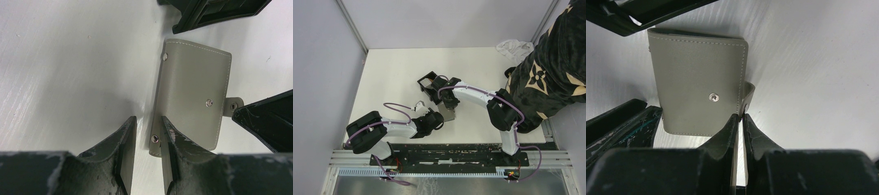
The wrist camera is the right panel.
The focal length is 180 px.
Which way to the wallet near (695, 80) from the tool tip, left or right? Left.
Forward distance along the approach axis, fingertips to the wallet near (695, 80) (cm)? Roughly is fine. 2 cm.
